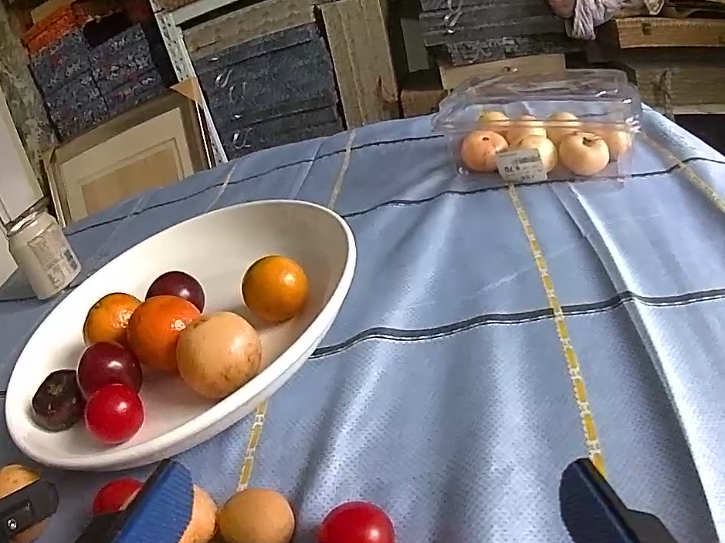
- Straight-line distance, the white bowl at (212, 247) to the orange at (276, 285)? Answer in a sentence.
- The distance from the white bowl at (212, 247) to the orange at (276, 285) is 142 millimeters.
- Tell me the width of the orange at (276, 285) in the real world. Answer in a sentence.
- For the orange at (276, 285), the width is 38 millimeters.
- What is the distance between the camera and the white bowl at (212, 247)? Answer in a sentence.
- The white bowl at (212, 247) is at a depth of 368 millimeters.
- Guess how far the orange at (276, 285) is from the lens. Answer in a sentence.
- From where the picture was taken, the orange at (276, 285) is about 258 millimeters away.
